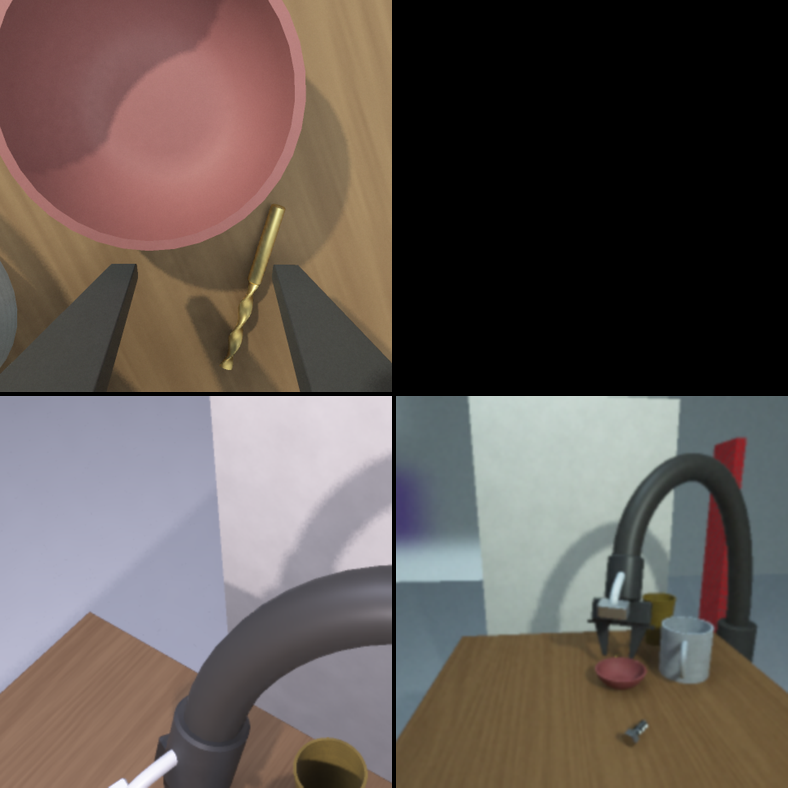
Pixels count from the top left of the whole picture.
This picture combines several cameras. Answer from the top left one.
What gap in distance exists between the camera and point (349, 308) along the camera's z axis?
12.4cm

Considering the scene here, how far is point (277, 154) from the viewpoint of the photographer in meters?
0.089

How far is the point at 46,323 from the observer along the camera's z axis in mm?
130

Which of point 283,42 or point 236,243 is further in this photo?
point 236,243

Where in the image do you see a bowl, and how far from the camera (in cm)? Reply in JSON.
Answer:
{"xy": [144, 111], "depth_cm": 11.0}

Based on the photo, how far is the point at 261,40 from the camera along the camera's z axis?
91mm

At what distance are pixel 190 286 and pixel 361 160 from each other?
0.267ft

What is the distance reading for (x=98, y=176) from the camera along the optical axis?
0.354ft

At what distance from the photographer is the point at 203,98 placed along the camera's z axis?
10.8 centimetres

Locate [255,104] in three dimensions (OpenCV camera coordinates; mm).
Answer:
(19, -30, 101)

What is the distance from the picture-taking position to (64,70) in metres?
0.103

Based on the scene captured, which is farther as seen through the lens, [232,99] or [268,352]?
[268,352]

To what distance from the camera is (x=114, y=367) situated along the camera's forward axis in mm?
132

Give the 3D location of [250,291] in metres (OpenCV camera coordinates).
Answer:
(0.021, 0.037, 0.119)

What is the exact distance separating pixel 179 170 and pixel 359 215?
7.1 centimetres

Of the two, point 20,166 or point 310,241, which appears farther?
point 310,241

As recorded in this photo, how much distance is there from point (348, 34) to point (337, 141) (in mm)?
37

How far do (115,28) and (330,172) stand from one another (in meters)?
0.089
